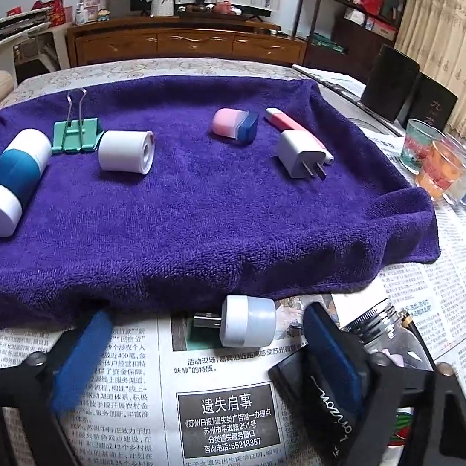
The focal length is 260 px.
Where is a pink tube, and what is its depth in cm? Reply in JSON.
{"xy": [285, 121], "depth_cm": 21.8}
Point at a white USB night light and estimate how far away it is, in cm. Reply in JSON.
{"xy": [246, 321], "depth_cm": 9.7}
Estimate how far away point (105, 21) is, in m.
1.266
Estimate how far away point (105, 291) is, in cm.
9.1
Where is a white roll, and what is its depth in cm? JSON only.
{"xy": [127, 151], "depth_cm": 15.1}
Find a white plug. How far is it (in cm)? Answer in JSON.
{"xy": [297, 155], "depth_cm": 16.5}
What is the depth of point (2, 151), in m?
0.163
